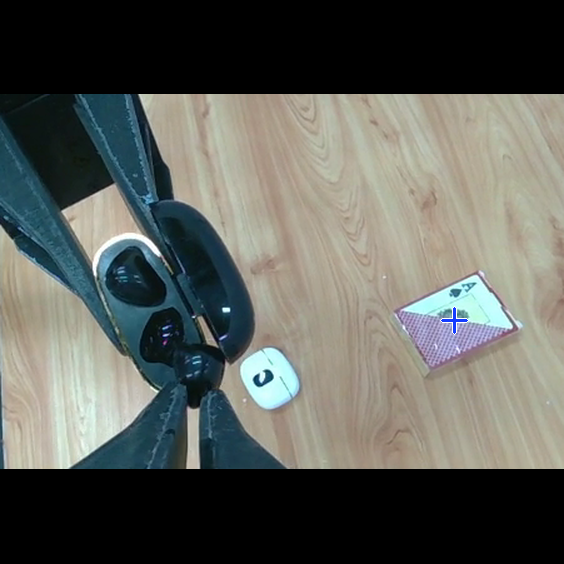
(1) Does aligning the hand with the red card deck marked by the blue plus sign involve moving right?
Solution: yes
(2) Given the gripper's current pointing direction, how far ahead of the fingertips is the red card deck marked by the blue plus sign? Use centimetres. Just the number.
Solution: 23.9
